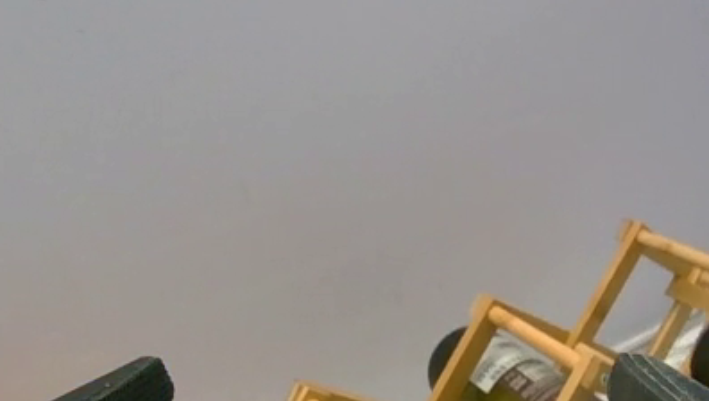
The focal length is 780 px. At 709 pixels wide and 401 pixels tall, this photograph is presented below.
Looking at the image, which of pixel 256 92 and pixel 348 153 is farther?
pixel 348 153

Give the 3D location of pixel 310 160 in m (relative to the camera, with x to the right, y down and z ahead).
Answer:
(-0.034, -0.031, 0.642)

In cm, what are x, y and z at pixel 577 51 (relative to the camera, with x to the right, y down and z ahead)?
(20.9, -13.9, 72.3)

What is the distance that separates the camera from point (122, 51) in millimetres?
563

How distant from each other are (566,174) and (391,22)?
0.804 feet

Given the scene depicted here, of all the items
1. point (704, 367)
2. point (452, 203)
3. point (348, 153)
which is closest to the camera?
point (704, 367)

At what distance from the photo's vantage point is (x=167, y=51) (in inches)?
22.65

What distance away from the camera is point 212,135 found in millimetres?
603

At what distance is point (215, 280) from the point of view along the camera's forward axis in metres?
0.64

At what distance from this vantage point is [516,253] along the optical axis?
76.0cm

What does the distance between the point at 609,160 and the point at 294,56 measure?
35.3cm

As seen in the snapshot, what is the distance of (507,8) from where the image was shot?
68.0 centimetres

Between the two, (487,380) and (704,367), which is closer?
(704,367)

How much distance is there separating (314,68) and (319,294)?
193 mm

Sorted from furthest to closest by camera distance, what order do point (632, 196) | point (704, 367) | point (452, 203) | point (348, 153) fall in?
point (632, 196) > point (452, 203) > point (348, 153) > point (704, 367)

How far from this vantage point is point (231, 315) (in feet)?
2.13

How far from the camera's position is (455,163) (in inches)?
27.60

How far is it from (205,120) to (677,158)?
510 millimetres

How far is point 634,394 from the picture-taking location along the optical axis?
129 mm

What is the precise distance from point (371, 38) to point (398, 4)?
0.04 m

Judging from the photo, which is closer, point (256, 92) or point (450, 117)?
point (256, 92)

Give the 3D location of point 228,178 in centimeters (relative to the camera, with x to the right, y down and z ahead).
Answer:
(-9.6, -1.6, 61.8)

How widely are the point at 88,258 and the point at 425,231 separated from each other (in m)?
0.29
